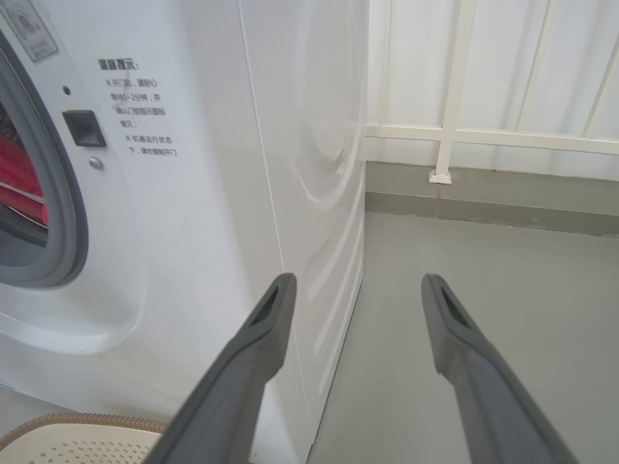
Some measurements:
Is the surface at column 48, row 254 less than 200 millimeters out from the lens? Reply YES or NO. NO
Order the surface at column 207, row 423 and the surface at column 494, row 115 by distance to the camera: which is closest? The surface at column 207, row 423
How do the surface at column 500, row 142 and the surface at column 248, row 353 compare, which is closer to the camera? The surface at column 248, row 353
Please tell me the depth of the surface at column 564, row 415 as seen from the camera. 452 millimeters
